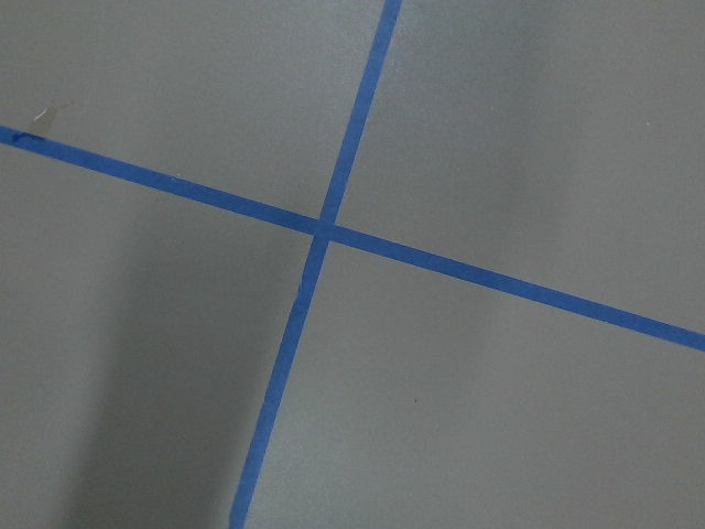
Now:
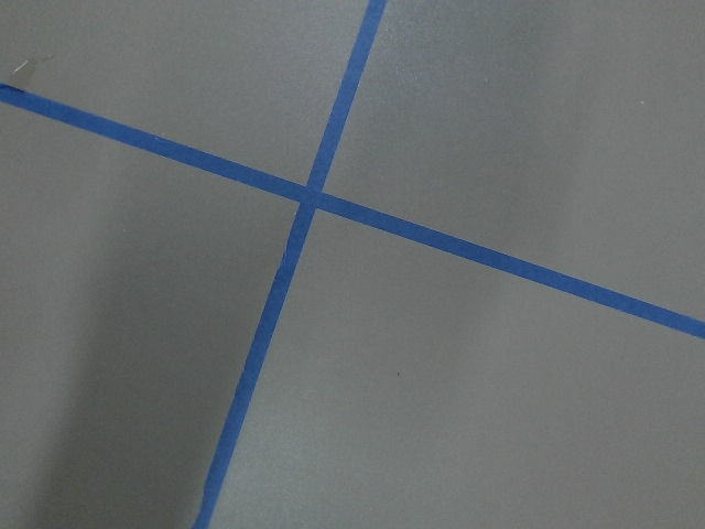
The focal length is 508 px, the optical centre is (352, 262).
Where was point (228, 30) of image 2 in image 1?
[238, 70]
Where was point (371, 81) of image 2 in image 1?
[379, 114]
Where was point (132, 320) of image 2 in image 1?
[157, 354]
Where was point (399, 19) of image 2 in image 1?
[404, 53]
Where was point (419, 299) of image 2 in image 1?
[431, 324]
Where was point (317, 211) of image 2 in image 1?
[331, 243]
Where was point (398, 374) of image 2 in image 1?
[412, 397]
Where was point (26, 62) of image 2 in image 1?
[44, 109]
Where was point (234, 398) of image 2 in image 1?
[256, 425]
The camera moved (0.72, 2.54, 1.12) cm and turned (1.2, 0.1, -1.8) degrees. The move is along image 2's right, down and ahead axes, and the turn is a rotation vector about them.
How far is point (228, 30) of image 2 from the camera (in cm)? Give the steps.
In image 1: (238, 70)
Lens distortion: small
Without the rotation = (238, 70) rotated by (-1.2, -0.1, 1.8) degrees = (244, 79)
Parallax in y = 79 - 30 = 49 px
Pixels from centre = 79 - 262 = -183 px
Depth = (focal length * move down - pixels from centre * move ahead) / parallax = (508 * 2.54 - (-183) * 1.12) / 49 = (1290.32 - (-204.96)) / 49 = 1495.28 / 49 = 30.5 cm
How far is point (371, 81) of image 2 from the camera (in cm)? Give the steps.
In image 1: (379, 114)
Lens distortion: small
Without the rotation = (379, 114) rotated by (-1.2, -0.1, 1.8) degrees = (382, 126)
Parallax in y = 126 - 81 = 45 px
Pixels from centre = 126 - 262 = -136 px
Depth = (focal length * move down - pixels from centre * move ahead) / parallax = (508 * 2.54 - (-136) * 1.12) / 45 = (1290.32 - (-152.32)) / 45 = 1442.64 / 45 = 32.1 cm
